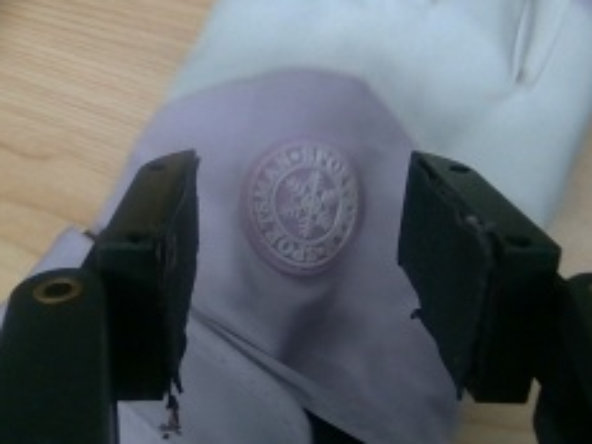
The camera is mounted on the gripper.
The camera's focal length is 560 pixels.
**how wide the round embossed badge located at column 302, row 192 is?**
around 3.0 cm

